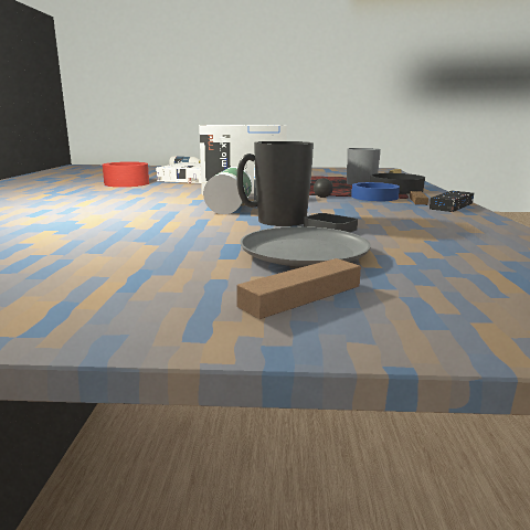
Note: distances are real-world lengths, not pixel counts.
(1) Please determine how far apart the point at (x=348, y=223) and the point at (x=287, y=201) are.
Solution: 96 millimetres.
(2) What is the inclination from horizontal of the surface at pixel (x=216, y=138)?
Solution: 90°.
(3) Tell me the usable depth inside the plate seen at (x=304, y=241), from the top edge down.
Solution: 12 millimetres.
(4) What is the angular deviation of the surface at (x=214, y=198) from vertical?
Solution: 0°.
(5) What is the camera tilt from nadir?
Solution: 72°.
